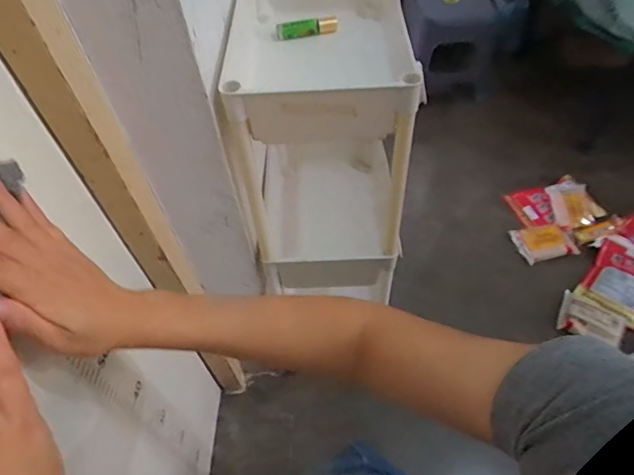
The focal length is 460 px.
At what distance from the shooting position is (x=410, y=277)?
1.13m

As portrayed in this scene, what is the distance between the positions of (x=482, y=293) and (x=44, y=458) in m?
1.04

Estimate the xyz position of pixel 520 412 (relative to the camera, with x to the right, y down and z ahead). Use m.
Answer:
(0.119, 0.103, 0.264)

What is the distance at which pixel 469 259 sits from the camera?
114.4 centimetres

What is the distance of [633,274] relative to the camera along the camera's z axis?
45.88 inches

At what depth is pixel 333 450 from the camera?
917 mm

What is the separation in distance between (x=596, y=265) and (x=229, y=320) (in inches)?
45.80

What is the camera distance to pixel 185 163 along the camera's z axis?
1.627 feet

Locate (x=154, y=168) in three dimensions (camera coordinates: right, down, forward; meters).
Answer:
(-0.174, -0.074, 0.497)

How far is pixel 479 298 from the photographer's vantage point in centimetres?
114.3

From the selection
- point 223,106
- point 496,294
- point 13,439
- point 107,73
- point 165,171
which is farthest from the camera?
point 496,294

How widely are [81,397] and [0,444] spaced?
197 millimetres

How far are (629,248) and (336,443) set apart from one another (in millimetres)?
941

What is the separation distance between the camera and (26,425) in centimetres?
28.8

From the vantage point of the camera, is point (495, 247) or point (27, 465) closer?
point (27, 465)

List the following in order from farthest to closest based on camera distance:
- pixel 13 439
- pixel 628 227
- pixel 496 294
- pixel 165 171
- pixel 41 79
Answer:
pixel 628 227 > pixel 496 294 > pixel 165 171 > pixel 41 79 > pixel 13 439

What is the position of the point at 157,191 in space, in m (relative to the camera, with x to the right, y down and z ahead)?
(-0.179, -0.052, 0.521)

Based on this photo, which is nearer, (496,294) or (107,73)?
(107,73)

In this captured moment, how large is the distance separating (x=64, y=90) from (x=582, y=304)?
1147 mm

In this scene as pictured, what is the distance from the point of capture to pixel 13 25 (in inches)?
12.70

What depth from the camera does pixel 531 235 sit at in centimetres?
123.0

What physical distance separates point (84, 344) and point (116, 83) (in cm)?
22.5

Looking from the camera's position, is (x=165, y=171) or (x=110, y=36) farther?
(x=165, y=171)
